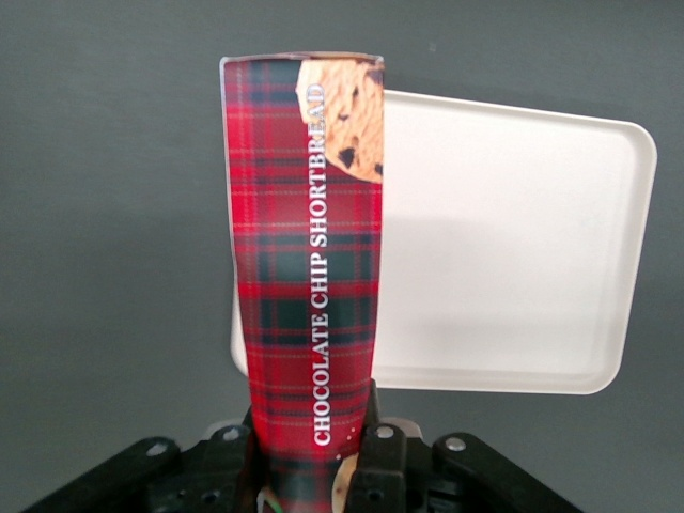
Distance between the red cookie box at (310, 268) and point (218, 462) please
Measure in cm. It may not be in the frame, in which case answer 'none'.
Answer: 5
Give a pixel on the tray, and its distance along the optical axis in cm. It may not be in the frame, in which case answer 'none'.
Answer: (513, 257), 40 cm
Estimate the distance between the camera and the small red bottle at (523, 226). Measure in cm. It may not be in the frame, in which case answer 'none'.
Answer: none
